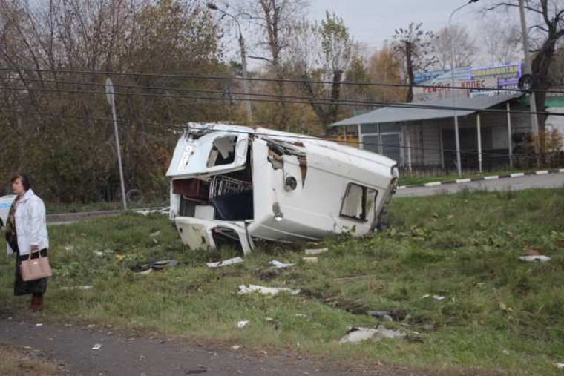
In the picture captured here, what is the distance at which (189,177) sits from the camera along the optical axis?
12469mm

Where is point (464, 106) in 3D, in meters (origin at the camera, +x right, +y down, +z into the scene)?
(8.13, -3.64, 31.19)

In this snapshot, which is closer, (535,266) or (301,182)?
(535,266)

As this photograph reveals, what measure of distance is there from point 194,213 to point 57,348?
20.8ft

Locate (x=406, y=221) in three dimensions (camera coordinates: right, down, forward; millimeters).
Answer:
(2648, 711, 14891)

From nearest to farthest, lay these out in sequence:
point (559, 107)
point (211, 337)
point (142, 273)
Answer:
point (211, 337) < point (142, 273) < point (559, 107)

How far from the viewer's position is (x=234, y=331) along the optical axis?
7.09 metres

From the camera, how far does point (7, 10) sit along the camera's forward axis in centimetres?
2711

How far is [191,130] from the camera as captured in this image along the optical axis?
13578 mm

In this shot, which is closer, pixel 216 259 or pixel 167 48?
pixel 216 259

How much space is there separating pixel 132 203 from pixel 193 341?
18.7m

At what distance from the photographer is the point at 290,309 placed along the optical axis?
7.96 meters

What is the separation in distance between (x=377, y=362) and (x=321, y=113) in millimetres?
38603

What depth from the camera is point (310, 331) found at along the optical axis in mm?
7066

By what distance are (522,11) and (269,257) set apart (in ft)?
74.9

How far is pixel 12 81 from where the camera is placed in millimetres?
26203

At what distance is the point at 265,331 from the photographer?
23.0 feet

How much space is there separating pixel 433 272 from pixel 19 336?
5.39 metres

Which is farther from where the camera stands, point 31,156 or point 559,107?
point 559,107

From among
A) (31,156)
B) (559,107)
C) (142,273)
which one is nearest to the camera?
(142,273)

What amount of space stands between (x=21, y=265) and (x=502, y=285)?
597cm

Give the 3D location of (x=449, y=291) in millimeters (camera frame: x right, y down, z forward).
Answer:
(2071, 1276, 8648)

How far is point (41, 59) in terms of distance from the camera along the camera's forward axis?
27406 mm
